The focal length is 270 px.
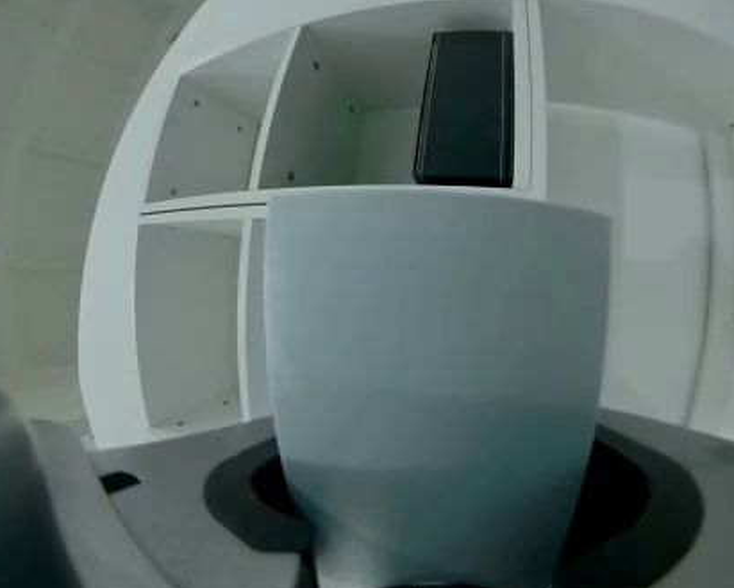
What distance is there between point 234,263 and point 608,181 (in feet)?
2.75

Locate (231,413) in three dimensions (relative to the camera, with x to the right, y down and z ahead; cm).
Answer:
(-31.8, 26.9, 59.7)

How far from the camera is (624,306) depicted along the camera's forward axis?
1.114 ft

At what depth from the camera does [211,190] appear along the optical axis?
574mm

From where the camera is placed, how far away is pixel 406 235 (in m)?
0.05

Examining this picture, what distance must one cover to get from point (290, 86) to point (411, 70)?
0.656 ft

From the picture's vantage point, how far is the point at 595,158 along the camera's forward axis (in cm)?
34.1

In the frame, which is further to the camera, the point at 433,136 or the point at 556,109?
the point at 556,109

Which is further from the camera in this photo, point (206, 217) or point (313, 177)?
point (313, 177)

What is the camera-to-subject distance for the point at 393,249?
0.05 metres

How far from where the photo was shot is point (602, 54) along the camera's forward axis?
0.672ft

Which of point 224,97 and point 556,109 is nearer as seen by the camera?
point 556,109

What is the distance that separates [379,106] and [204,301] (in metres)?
0.56

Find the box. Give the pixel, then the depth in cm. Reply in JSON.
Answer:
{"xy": [467, 113], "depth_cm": 22.0}

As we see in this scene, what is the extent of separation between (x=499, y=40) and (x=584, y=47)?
0.17 m

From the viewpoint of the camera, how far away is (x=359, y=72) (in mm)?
388

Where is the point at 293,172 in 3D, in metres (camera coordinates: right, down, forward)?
(-0.109, -0.169, 0.370)

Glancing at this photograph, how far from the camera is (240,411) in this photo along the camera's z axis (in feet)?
2.01
